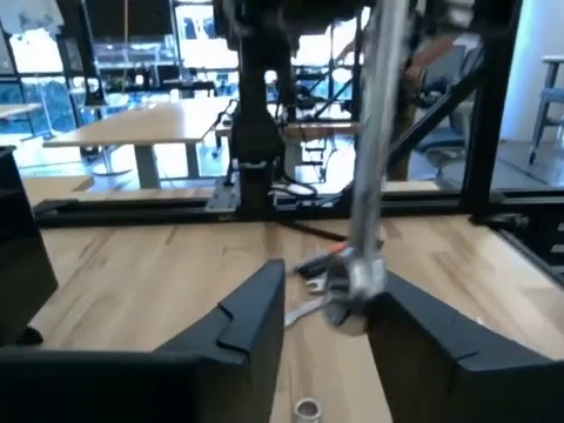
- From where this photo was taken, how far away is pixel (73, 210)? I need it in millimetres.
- 658 mm.
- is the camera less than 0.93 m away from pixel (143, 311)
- Yep.
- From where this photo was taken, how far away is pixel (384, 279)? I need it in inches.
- 3.6 in.
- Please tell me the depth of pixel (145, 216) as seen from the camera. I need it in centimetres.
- 62.2 cm.
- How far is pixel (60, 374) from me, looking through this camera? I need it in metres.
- 0.034 m.
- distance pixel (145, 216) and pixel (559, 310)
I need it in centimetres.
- 57.4 cm.
